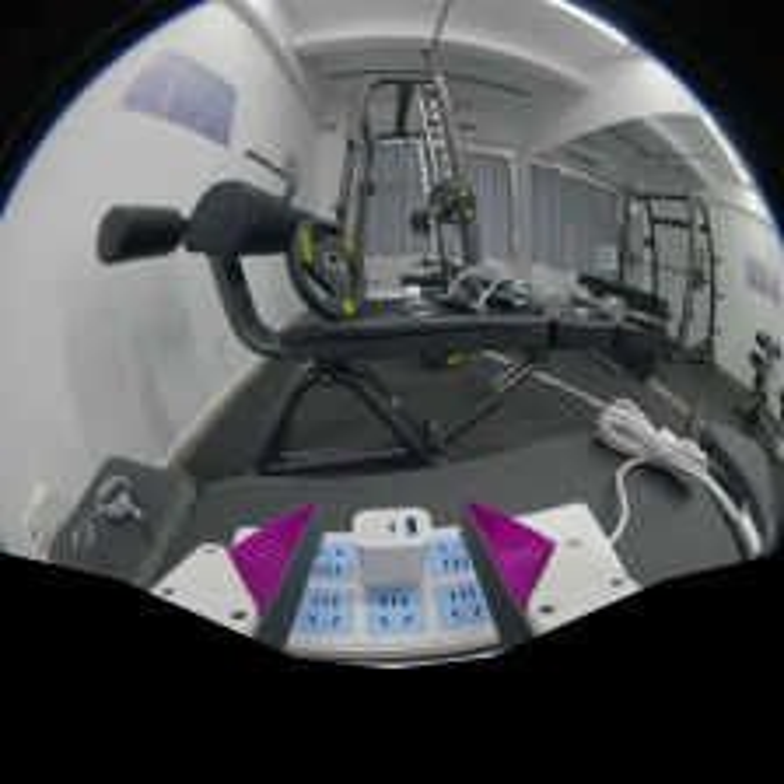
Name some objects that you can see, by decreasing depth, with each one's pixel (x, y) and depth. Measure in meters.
gray curtain: [572, 215]; 3.683 m
gray curtain: [397, 176]; 3.510 m
black weight plate: [421, 222]; 2.929 m
black weight plate: [453, 201]; 1.623 m
dumbbell: [582, 299]; 0.823 m
dumbbell: [516, 295]; 0.773 m
black weight plate: [327, 274]; 0.635 m
black weight bench: [344, 327]; 0.629 m
white USB charger: [393, 547]; 0.150 m
white power strip: [446, 614]; 0.149 m

